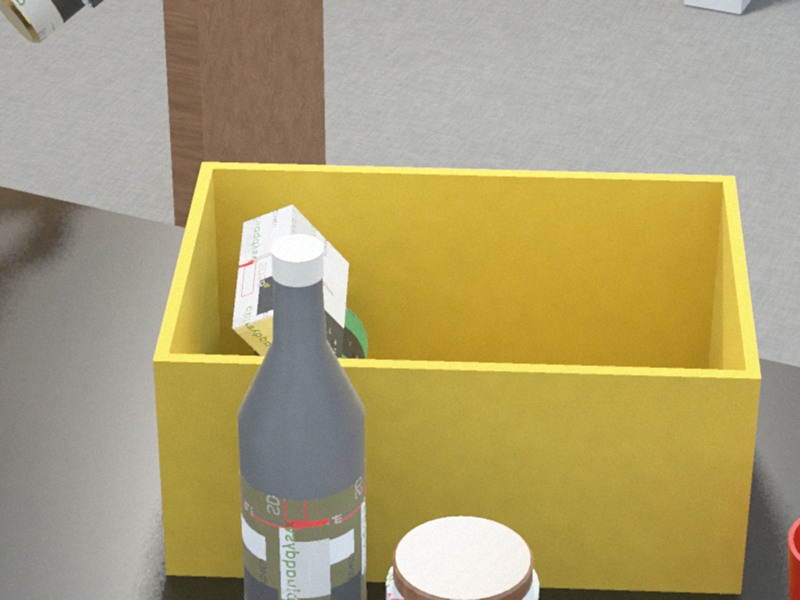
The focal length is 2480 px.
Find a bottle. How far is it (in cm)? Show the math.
Pixel: (302, 449)
Edge pixels: (238, 418), (364, 417)
Apparent size = sqrt((364 - 238)**2 + (418 - 417)**2) = 126 px
Actual size ~ 7.5 cm
Depth = focal length * actual size / apparent size = 2480 * 7.5 / 126 = 147.6 cm
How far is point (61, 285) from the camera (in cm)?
196.3
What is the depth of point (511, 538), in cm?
146.6
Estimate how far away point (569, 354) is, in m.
1.84
